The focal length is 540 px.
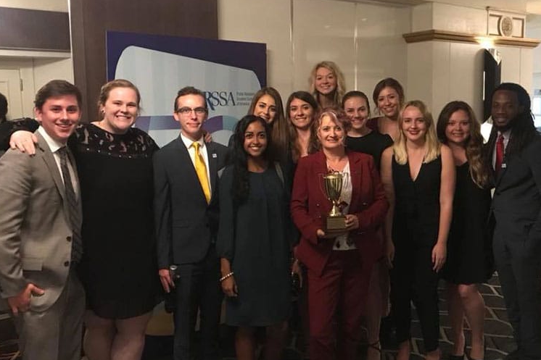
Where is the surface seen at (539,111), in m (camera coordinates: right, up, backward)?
(4.65, 1.19, -9.11)

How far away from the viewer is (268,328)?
2.72m

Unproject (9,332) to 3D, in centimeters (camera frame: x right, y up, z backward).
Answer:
(-140, -82, -291)

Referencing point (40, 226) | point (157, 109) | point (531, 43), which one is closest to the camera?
point (40, 226)

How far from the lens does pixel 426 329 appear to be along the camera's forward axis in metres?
2.87

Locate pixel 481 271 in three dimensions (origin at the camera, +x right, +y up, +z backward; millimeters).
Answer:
(1152, -504, -2887)

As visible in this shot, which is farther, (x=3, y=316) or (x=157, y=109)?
(x=157, y=109)

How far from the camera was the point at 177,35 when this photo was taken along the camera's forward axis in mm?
3969

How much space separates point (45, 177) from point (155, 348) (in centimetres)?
165

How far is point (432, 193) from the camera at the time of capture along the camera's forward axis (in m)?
2.78

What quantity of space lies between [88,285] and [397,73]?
13.9 ft

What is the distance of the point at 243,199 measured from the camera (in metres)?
2.53

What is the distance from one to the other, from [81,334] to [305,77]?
3158mm

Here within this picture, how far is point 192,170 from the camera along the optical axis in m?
2.59

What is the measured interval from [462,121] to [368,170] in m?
0.67

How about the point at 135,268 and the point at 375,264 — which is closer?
the point at 135,268

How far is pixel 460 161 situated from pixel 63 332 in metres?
2.14

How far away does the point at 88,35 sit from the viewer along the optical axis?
3.56 metres

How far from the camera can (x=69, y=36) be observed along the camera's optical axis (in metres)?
4.51

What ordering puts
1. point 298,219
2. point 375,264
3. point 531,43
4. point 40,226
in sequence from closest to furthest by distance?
point 40,226, point 298,219, point 375,264, point 531,43

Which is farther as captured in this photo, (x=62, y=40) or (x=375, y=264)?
(x=62, y=40)

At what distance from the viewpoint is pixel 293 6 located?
4.74m

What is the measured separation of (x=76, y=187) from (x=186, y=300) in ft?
2.55
